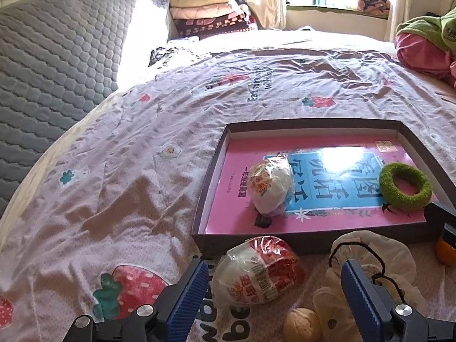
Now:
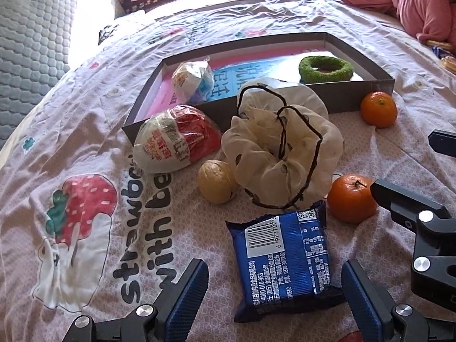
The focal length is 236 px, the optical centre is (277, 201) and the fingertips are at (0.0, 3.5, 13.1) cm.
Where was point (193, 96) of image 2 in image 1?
[274, 210]
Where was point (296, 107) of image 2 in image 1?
[394, 279]
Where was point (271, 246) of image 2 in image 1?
out of view
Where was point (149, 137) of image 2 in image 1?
[236, 280]
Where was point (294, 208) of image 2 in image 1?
out of view
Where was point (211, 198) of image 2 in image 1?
out of view
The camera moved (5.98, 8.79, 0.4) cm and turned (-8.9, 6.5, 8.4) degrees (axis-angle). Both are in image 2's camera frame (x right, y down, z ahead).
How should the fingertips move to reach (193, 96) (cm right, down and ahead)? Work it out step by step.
Same point in image 1: (274, 210)
Lens distortion: too large to triangulate
Depth ≈ 22.4 cm
Right of the camera ≈ -9.0 cm
Down from the camera ≈ -11.2 cm
From the fingertips = (right, down, depth) − fingertips = (-9.0, -11.2, 22.4) − (0.0, 3.5, 13.1) = (-9.0, -14.7, 9.3) cm
Would the fingertips close on that exact spot? no
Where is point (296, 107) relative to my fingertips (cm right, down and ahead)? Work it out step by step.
Same point in image 1: (394, 279)
Lens distortion: too large to triangulate
Depth ≈ 16.0 cm
Right of the camera ≈ 1.4 cm
Down from the camera ≈ -6.7 cm
From the fingertips = (right, down, depth) − fingertips = (1.4, -6.7, 16.0) − (0.0, 3.5, 13.1) = (1.4, -10.2, 2.9) cm
Would the fingertips close on that exact spot? no
